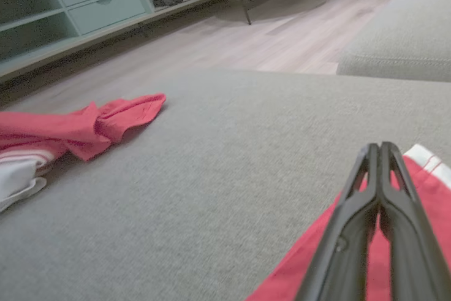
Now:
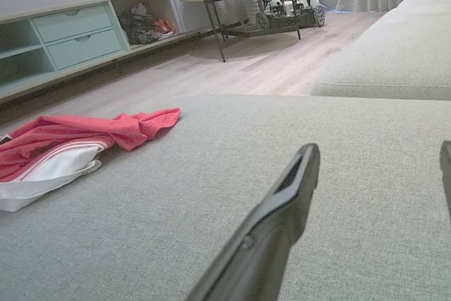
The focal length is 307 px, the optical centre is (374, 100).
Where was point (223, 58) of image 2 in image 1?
[249, 20]
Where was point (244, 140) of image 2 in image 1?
[235, 155]
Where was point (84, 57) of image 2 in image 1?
[110, 20]
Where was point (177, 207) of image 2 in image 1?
[112, 289]
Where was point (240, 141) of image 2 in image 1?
[230, 157]
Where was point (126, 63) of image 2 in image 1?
[152, 26]
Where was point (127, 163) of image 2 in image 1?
[76, 184]
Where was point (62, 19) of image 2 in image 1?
out of view
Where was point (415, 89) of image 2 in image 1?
out of view
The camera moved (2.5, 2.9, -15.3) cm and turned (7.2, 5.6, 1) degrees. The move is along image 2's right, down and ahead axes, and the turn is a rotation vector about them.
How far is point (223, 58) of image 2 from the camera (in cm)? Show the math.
Match in image 1: (249, 20)
Lens distortion: small
With the camera's turn undone = (249, 20) rotated by (-7.2, -5.6, -1) degrees = (215, 60)
Shift in x = 215 - 223 = -8 px, too small to triangulate
Depth ≈ 207.9 cm
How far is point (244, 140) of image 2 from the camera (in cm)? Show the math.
Match in image 1: (235, 155)
Lens distortion: small
With the camera's turn undone = (235, 155) rotated by (-7.2, -5.6, -1) degrees = (193, 203)
Shift in y = 203 - 140 = 63 px
Pixels from centre = 203 - 100 = 103 px
Depth = (focal length · move down - pixels from centre · move ahead) / shift = (307 · 2.9 - 103 · (-15.3)) / 63 = (890.3 - (-1575.9)) / 63 = 2466.2 / 63 = 39.1 cm
